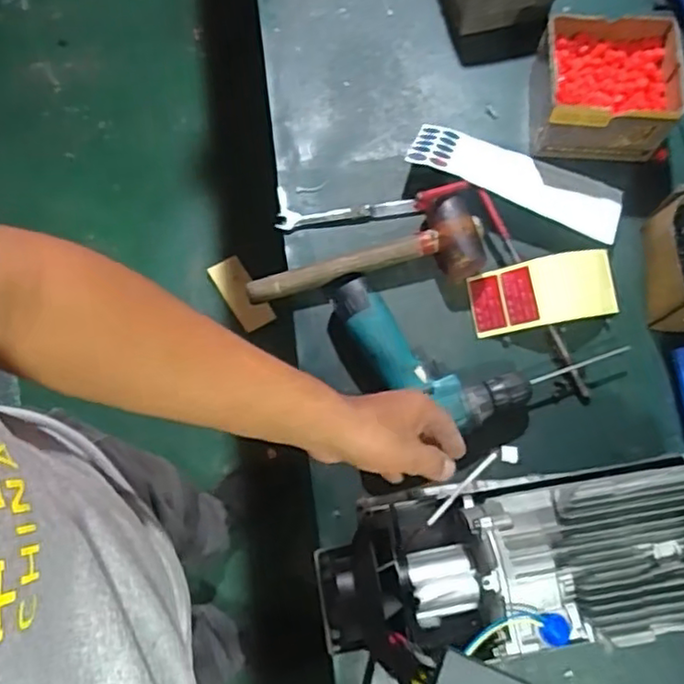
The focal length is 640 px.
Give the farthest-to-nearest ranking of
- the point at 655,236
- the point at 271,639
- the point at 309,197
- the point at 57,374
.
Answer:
1. the point at 271,639
2. the point at 309,197
3. the point at 655,236
4. the point at 57,374

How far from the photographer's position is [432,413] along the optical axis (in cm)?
55.6

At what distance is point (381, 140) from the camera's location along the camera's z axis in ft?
2.655

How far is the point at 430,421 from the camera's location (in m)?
0.557

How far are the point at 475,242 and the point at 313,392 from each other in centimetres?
34.3

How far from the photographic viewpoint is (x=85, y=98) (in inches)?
65.71

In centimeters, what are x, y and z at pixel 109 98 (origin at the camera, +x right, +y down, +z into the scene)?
(-60.8, -63.9, 166.4)

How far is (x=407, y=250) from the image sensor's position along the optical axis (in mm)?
738

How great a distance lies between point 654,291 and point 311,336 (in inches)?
15.24

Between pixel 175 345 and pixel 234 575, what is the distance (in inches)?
41.08

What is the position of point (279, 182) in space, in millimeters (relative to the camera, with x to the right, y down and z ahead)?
(-79, -202, 803)

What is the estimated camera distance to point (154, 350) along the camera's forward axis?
0.410 metres

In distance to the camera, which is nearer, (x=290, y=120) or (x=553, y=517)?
(x=553, y=517)

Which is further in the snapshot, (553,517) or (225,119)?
(225,119)

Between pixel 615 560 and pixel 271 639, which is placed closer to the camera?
pixel 615 560

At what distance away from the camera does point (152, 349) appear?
0.409 m

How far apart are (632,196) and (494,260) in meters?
0.214

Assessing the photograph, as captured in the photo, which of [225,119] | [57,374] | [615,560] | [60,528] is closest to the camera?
[60,528]

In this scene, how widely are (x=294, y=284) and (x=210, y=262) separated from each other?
815 millimetres

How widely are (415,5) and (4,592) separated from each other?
877 mm

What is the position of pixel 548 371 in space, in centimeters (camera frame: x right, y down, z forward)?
(23.3, 3.3, 72.6)

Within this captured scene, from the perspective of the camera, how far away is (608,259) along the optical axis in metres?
0.745

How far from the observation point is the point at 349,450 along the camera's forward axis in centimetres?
49.9
